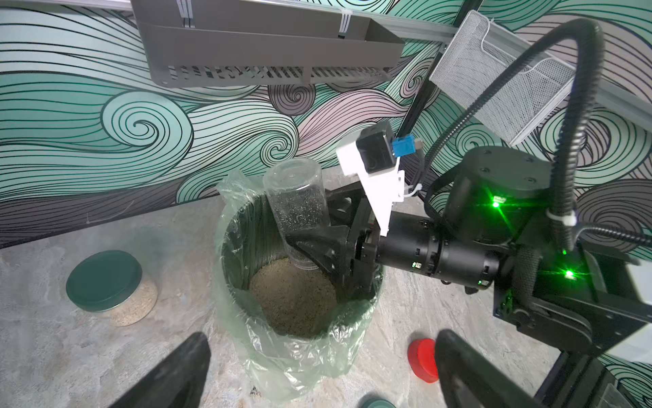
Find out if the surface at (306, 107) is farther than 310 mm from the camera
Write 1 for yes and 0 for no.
1
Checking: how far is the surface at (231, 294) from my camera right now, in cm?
23.2 cm
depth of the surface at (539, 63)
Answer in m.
0.461 m
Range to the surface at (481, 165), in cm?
18.7 cm
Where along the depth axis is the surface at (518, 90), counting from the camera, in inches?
19.5 in
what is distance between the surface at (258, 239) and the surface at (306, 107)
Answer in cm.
36.9 cm
